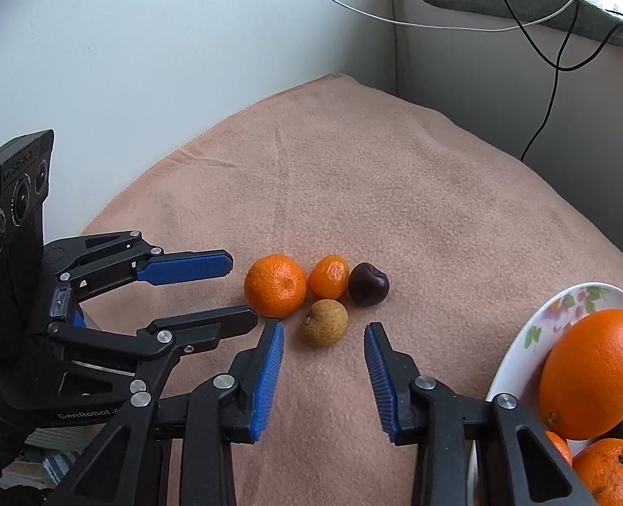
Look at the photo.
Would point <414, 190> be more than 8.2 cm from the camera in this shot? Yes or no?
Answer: Yes
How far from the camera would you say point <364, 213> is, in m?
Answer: 0.199 m
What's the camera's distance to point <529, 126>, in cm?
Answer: 25.3 cm
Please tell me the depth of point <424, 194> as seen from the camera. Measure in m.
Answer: 0.197 m
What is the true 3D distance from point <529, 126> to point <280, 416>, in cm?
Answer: 41.1 cm
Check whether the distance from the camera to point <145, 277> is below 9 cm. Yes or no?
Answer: No
